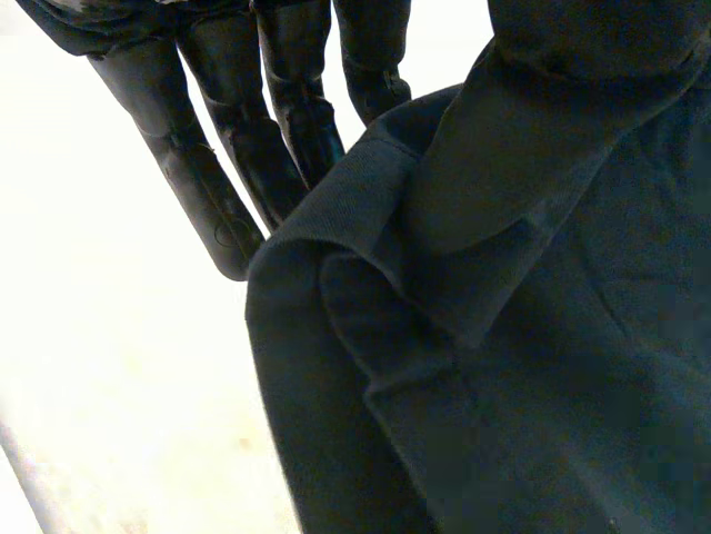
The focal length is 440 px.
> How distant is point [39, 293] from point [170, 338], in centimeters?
roughly 23 cm
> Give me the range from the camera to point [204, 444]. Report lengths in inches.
The camera is 28 in from point [204, 444].
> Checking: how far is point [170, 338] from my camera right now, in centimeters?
The depth is 74 cm.
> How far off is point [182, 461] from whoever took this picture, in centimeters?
Roughly 69 cm.
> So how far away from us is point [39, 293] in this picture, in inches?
I'd say 29 in.
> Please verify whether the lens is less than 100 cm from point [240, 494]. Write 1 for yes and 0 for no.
1
